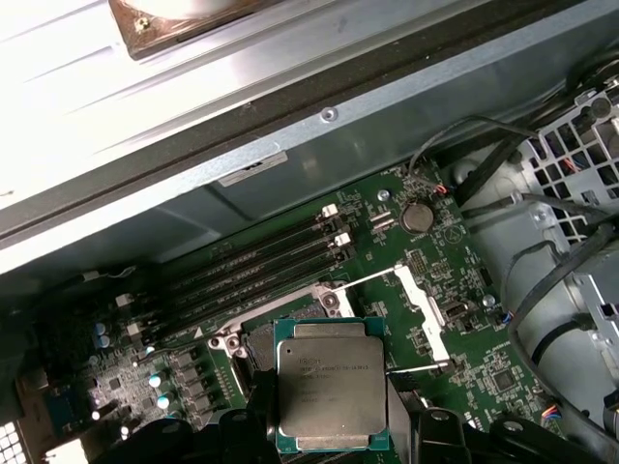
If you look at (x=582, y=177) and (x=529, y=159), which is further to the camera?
(x=529, y=159)

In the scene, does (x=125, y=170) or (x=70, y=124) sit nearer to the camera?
(x=125, y=170)

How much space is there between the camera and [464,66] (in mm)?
119

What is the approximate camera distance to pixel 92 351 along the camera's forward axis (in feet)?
0.861

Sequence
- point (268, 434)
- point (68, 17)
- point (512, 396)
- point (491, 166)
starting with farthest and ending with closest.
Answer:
point (68, 17) → point (491, 166) → point (512, 396) → point (268, 434)

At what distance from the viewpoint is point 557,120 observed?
9.05 inches

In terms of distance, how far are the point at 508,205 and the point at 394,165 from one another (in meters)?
0.091

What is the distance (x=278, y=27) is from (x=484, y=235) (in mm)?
222

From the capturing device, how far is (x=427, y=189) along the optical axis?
0.875 feet

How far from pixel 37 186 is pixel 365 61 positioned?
0.281 m

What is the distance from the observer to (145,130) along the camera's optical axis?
289mm

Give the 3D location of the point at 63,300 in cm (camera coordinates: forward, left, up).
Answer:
(24.1, 15.7, -4.0)

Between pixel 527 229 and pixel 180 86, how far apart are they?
28.1 cm

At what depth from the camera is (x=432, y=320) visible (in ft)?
0.685

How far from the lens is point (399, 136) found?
0.669 feet

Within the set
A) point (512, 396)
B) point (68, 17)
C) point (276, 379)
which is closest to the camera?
point (276, 379)

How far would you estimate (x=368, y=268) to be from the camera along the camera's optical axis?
26.3 cm

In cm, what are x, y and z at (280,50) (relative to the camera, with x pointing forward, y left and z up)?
(29.2, 2.3, 14.3)

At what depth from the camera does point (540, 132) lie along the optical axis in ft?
0.813

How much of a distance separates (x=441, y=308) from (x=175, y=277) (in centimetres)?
18.3

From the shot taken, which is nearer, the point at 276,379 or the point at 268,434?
the point at 268,434

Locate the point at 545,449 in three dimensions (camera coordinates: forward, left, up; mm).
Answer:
(91, -57, -51)

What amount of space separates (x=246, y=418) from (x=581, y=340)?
25.9cm
